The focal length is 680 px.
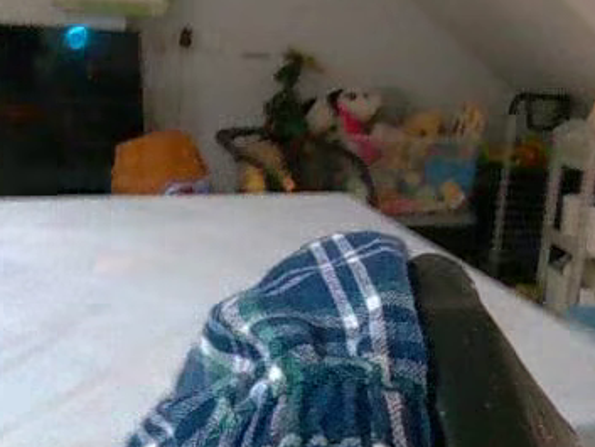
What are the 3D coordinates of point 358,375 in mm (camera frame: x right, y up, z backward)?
(6, -16, -71)

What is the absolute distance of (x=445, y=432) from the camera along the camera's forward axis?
0.211ft

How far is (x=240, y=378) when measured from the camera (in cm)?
8.2

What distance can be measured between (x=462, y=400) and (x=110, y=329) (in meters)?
0.530

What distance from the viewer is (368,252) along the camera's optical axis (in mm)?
94

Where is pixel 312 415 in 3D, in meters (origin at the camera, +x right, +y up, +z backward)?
(0.002, -0.019, -0.066)

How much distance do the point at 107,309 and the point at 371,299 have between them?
55.9 cm

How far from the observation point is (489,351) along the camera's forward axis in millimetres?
75

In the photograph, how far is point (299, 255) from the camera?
0.105 meters

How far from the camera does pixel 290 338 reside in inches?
3.13

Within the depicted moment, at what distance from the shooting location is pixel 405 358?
74mm

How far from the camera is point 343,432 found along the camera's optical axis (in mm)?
64

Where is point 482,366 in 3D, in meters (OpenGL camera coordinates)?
(0.020, -0.015, -0.072)

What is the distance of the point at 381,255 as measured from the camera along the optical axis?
9.1 centimetres
